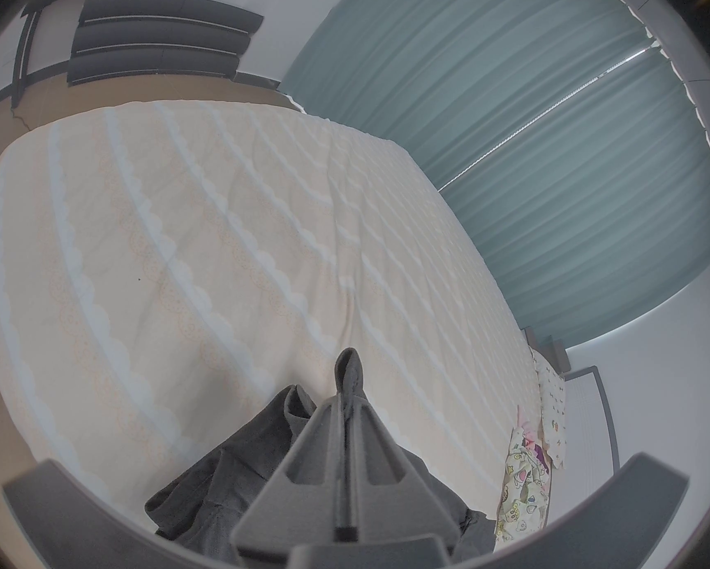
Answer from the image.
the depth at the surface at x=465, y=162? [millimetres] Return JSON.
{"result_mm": 1206}
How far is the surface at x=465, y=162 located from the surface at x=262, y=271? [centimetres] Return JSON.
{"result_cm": 151.6}
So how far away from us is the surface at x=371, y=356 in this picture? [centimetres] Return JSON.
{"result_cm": 24.9}
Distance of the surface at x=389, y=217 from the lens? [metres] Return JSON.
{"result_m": 0.464}
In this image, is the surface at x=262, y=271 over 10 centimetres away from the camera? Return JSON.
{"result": true}
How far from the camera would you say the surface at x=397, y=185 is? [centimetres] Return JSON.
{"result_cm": 62.2}
